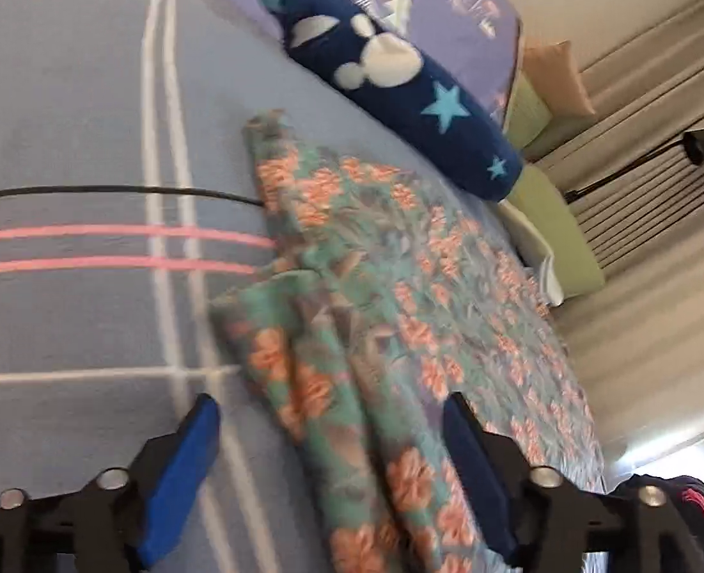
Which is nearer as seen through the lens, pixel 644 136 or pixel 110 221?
pixel 110 221

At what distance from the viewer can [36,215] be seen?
0.333 feet

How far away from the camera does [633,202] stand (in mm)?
1205

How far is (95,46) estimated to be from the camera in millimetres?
151

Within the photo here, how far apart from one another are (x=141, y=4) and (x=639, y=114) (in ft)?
5.793

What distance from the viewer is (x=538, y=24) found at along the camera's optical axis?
3.911ft

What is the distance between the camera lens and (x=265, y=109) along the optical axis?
8.42 inches

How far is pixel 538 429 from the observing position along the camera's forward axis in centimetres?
27.4

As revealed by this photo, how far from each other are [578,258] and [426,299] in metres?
1.197

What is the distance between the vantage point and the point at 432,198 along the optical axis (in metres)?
0.299

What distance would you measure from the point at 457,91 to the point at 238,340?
1.199 ft

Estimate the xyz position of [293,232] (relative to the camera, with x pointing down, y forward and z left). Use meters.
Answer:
(-0.022, 0.160, 0.024)

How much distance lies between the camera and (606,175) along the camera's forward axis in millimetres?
1309

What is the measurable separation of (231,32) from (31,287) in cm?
26.4

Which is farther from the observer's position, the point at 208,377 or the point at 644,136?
the point at 644,136

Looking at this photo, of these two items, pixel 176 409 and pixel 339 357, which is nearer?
pixel 176 409

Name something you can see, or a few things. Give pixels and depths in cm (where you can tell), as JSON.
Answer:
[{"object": "green cushion", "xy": [563, 229], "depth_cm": 122.8}, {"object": "thin black cord", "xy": [52, 189]}, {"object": "dark blue star blanket", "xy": [391, 75], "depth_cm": 33.7}, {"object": "flowery cloth", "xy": [403, 299]}, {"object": "blue striped bed", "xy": [20, 95]}]

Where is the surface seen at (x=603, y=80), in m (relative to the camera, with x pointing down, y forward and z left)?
(-0.935, 1.333, -1.150)
